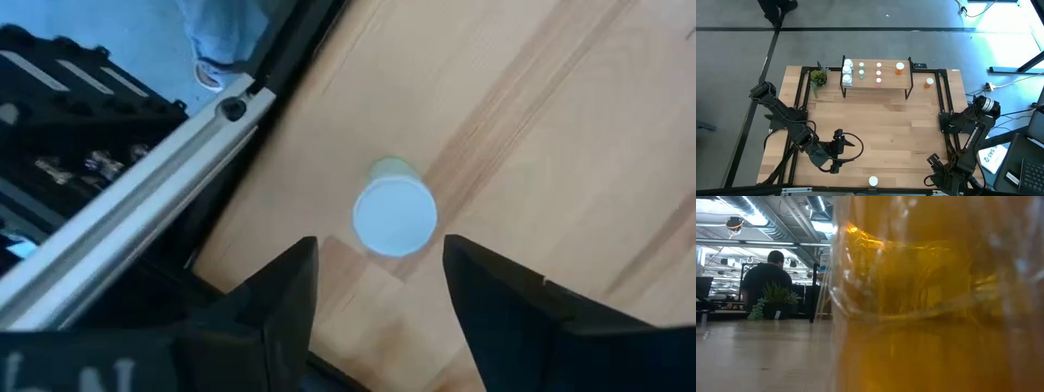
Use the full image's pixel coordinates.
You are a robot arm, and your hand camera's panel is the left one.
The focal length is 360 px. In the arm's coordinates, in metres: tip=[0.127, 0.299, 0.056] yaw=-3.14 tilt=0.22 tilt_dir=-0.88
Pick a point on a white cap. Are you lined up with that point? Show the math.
White cap: at (394, 213)
Spot straight below the gripper: (381, 249)
Gap right in the picture ≈ 0.004 m
Gap up in the picture ≈ 0.012 m
Picture right, in the arm's axes = (cos(yaw), sin(yaw)) = (cos(-3.14), sin(-3.14)) = (-1.000, -0.002)
Picture up, in the arm's axes = (-sin(yaw), cos(yaw)) = (0.002, -1.000)
Move = gap right × picture right + gap up × picture up = 0.004 × (-1.000, -0.002) + 0.012 × (0.002, -1.000) = (-0.004, -0.012) m
New position = tip + move = (0.127, 0.299) + (-0.004, -0.012) = (0.123, 0.287) m
Length of the move = √((-0.004)² + (-0.012)²) = 0.013 m
Lined up (within 0.02 m)? 0.013 < 0.02, so yes
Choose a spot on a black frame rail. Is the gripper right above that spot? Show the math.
Black frame rail: at (214, 194)
Spot straight below the gripper: (381, 249)
Gap right in the picture ≈ -0.089 m
Gap up in the picture ≈ 0.004 m
Picture right, in the arm's axes = (cos(yaw), sin(yaw)) = (cos(-3.14), sin(-3.14)) = (-1.000, -0.002)
Picture up, in the arm's axes = (-sin(yaw), cos(yaw)) = (0.002, -1.000)
Move = gap right × picture right + gap up × picture up = -0.089 × (-1.000, -0.002) + 0.004 × (0.002, -1.000) = (0.089, -0.004) m
New position = tip + move = (0.127, 0.299) + (0.089, -0.004) = (0.216, 0.295) m
Length of the move = √(0.089² + (-0.004)²) = 0.089 m
Lined up (within 0.02 m)? 0.089 ≥ 0.02, so no
